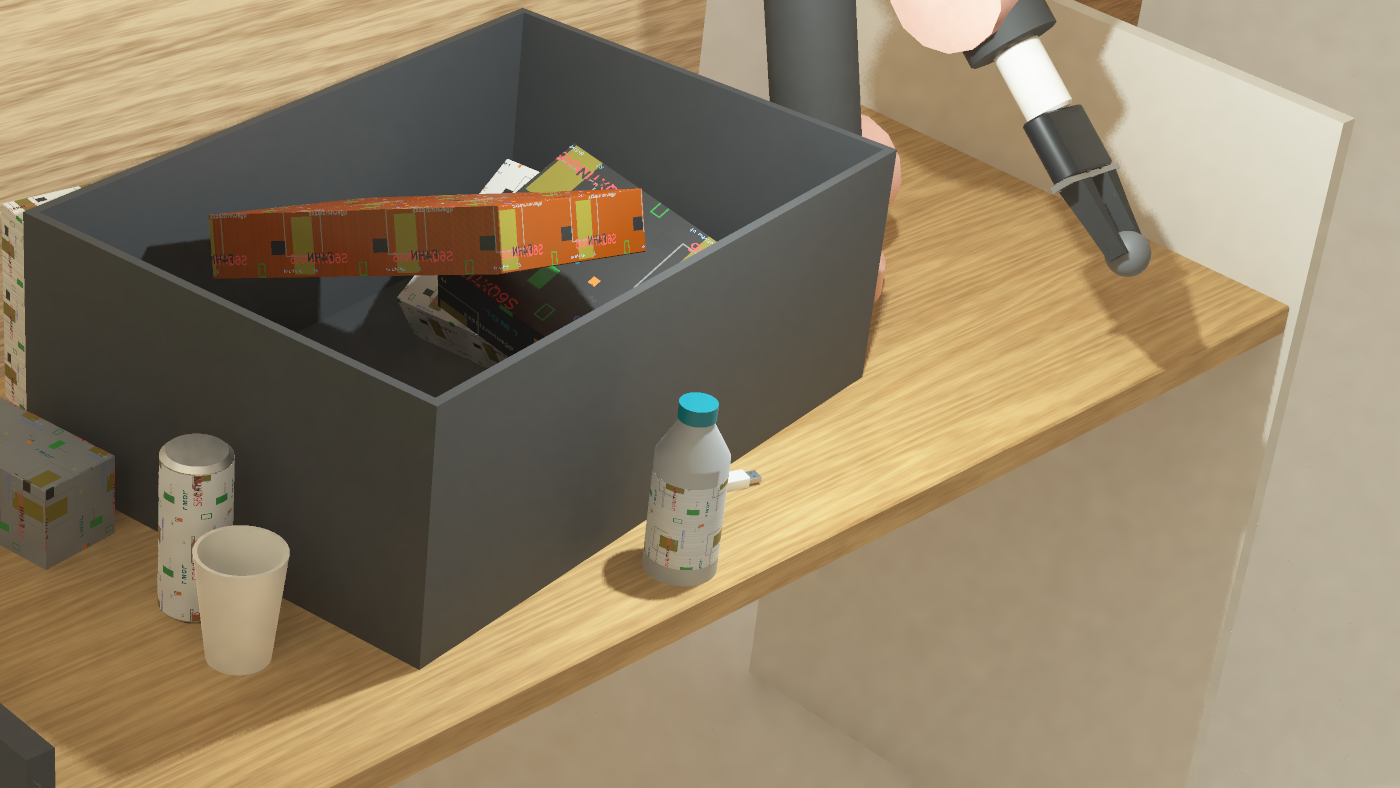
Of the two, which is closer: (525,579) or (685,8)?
(525,579)

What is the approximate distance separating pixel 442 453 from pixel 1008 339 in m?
0.771

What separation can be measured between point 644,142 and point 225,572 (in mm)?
673

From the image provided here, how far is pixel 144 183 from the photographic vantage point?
2179mm

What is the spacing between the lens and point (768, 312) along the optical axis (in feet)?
7.428

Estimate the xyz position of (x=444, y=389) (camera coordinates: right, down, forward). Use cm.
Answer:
(-21.5, -0.4, 235.9)

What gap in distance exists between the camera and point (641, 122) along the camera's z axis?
2.489m

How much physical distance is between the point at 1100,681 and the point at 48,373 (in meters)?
1.288

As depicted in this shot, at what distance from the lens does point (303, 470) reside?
2.010 meters

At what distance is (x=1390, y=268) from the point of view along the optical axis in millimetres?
4536

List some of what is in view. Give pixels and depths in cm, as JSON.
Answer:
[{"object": "can", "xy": [190, 514], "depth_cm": 198.4}, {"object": "cup", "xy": [239, 595], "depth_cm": 194.4}]

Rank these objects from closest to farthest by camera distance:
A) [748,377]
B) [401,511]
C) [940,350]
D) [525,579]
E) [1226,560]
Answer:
[401,511], [525,579], [748,377], [940,350], [1226,560]

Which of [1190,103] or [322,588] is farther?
[1190,103]

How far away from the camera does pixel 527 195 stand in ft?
7.212

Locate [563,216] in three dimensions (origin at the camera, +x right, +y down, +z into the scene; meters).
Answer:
(-0.103, -0.134, 2.112)

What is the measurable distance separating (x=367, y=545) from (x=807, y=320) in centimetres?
49.3

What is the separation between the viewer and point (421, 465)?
1937 millimetres

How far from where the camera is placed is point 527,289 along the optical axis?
2.269 m
